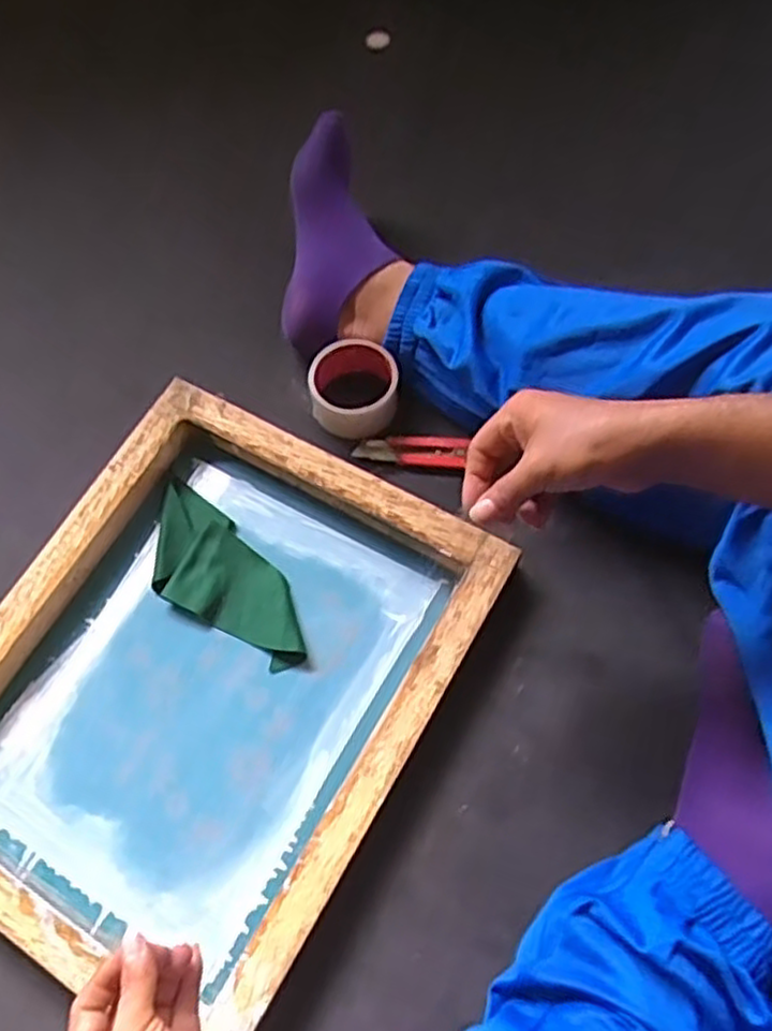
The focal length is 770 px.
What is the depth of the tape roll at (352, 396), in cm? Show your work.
Edge pixels: (352, 339), (352, 441)
Physical span ~ 10.1 cm
Apparent span = 441 - 339 = 102 px
Depth = focal length * physical span / apparent span = 770 * 10.1 / 102 = 76.2 cm
